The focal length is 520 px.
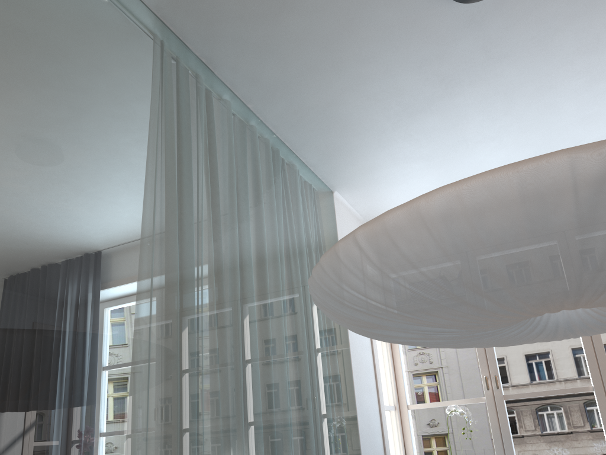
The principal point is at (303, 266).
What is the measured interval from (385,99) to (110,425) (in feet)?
6.58

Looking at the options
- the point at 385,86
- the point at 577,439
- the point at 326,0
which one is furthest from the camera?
the point at 577,439

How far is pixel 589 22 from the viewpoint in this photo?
224 centimetres

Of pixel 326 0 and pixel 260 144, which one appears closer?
pixel 326 0

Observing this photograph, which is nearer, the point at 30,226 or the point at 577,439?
the point at 30,226

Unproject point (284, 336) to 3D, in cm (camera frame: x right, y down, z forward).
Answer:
(-8, 33, 246)

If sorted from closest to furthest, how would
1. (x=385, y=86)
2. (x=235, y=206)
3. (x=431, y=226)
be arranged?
1. (x=431, y=226)
2. (x=235, y=206)
3. (x=385, y=86)

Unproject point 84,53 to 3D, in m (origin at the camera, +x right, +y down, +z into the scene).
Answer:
(-0.67, -0.66, 1.61)

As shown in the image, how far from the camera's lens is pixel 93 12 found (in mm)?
1686

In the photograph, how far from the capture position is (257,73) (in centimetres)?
239

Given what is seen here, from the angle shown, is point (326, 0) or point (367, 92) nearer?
point (326, 0)

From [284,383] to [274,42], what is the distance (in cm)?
148

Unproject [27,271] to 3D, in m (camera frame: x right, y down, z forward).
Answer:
(-0.67, 0.01, 1.27)

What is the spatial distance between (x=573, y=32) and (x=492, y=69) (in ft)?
1.18

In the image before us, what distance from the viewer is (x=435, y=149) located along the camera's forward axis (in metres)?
3.16

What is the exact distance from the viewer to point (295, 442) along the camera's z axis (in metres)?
2.33

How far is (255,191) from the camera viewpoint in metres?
2.49

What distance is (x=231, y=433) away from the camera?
6.25 ft

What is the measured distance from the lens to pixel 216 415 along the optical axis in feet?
6.05

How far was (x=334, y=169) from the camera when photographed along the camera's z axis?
3293 millimetres

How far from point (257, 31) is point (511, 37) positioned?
111cm

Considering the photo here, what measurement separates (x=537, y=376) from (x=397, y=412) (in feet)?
186

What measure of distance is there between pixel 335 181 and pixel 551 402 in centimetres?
5735
